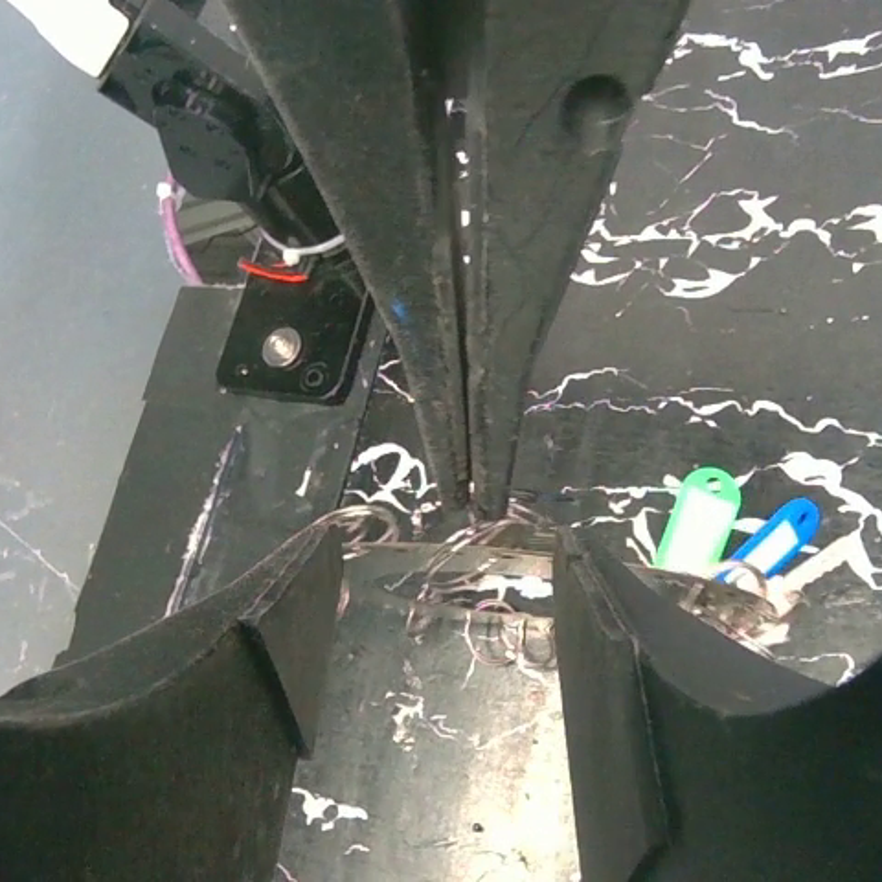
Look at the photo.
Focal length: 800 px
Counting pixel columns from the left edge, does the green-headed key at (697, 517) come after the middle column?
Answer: Yes.
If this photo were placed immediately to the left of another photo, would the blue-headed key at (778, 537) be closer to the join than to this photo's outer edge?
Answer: Yes.
